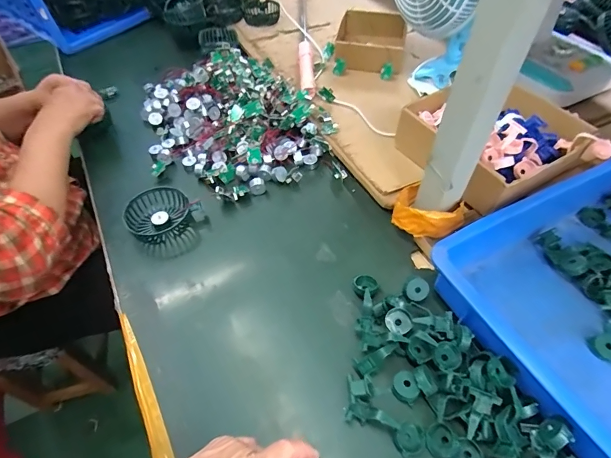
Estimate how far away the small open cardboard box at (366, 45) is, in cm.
79.1
